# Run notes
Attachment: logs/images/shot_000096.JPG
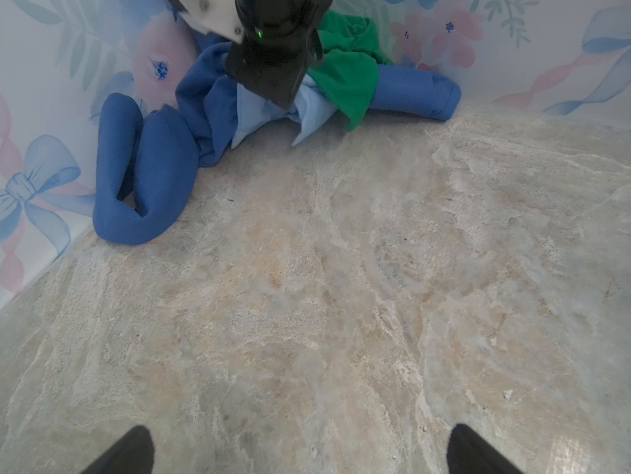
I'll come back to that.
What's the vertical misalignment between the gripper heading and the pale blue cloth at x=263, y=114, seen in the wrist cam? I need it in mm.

Nudge it 70 mm up.

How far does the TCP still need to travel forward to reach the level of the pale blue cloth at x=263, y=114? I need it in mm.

392 mm more.

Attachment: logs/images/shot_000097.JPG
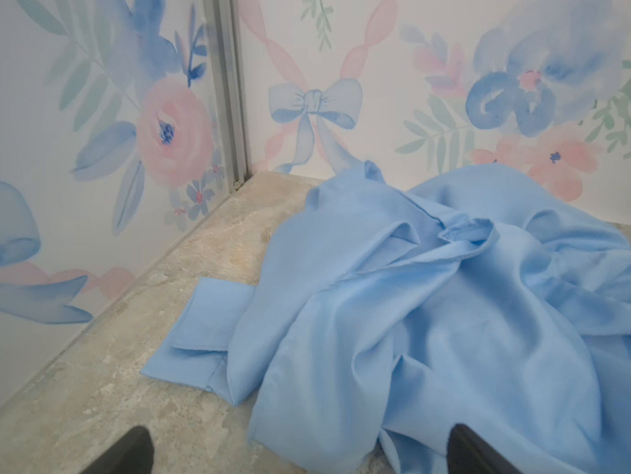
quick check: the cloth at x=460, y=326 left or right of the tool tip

Right.

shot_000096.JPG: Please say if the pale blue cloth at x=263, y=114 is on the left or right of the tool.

Left.

